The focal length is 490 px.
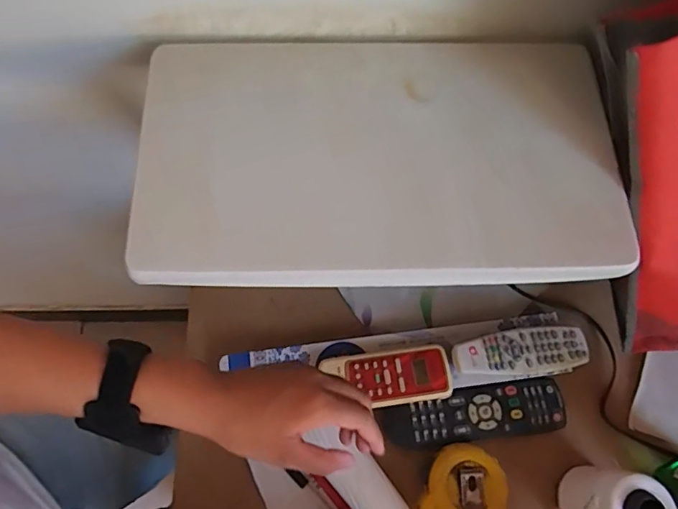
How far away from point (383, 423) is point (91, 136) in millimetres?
454

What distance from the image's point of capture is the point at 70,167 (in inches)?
24.76

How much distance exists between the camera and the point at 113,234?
77.5 centimetres

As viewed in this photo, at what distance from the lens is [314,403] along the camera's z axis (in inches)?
13.82

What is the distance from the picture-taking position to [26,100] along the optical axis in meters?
0.507

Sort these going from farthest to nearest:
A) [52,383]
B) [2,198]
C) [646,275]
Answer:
1. [2,198]
2. [646,275]
3. [52,383]

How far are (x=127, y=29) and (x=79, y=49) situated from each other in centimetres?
5.7

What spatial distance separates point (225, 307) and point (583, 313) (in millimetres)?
405

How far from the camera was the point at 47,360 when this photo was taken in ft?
1.067

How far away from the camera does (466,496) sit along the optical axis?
1.516ft

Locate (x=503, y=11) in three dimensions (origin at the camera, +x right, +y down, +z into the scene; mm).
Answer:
(127, -187, 381)

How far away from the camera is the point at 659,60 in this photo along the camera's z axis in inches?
10.85

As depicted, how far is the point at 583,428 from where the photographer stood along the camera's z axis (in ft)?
1.723

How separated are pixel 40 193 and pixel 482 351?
1.983 ft

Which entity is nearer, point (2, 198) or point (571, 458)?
point (571, 458)

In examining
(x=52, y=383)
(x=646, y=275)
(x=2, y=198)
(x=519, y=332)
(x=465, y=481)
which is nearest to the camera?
(x=52, y=383)

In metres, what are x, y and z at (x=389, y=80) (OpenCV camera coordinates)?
(0.039, -0.135, 0.384)

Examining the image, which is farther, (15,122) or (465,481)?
(15,122)

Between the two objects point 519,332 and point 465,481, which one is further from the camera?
point 519,332

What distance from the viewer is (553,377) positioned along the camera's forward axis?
1.741 feet

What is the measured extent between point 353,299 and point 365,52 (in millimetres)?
265

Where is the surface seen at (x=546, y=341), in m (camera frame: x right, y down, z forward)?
(0.218, 0.091, 0.517)

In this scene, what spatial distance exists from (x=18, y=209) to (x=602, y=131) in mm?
721
